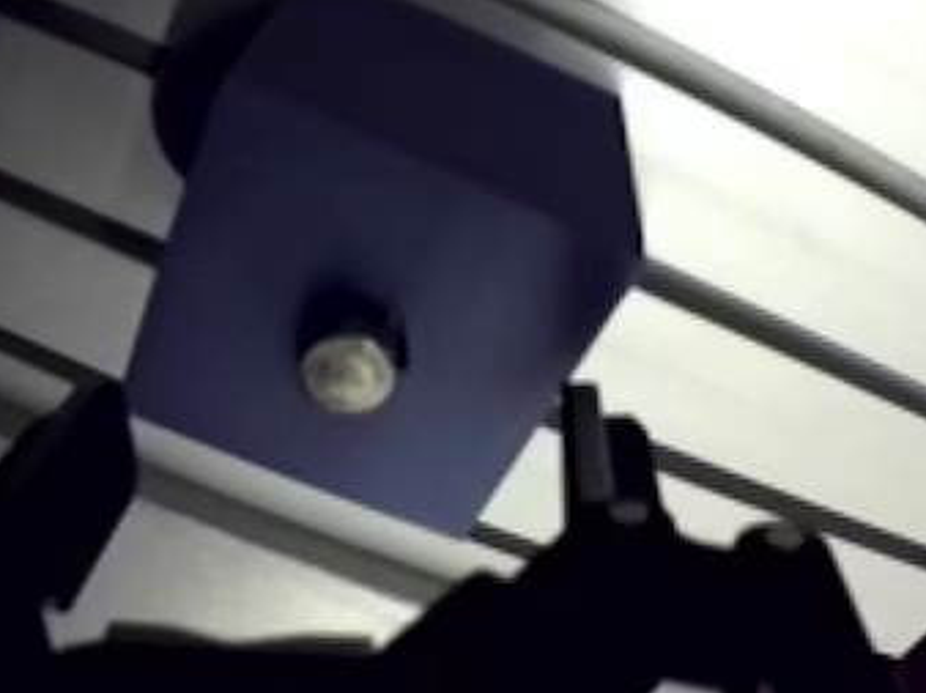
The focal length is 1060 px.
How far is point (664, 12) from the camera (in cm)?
21.9
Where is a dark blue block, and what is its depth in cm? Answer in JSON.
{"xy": [412, 179], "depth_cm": 16.6}
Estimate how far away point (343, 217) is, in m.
0.170
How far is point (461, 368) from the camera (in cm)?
18.6
